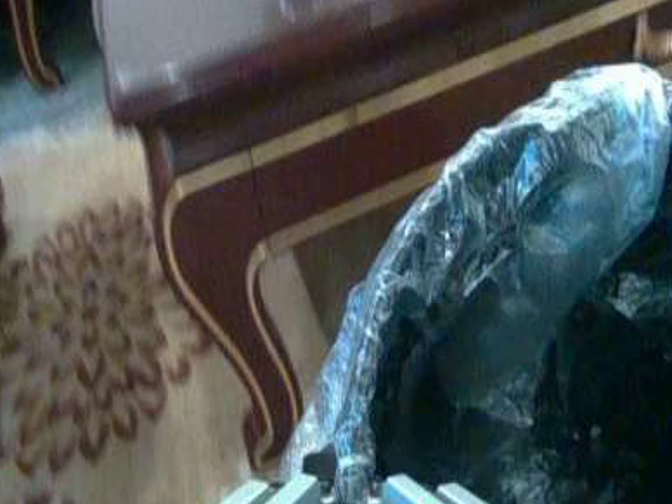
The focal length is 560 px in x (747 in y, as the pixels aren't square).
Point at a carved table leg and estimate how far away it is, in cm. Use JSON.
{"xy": [208, 227], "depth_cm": 64.2}
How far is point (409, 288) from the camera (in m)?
0.204
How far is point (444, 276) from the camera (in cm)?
21.0
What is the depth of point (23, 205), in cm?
144.3
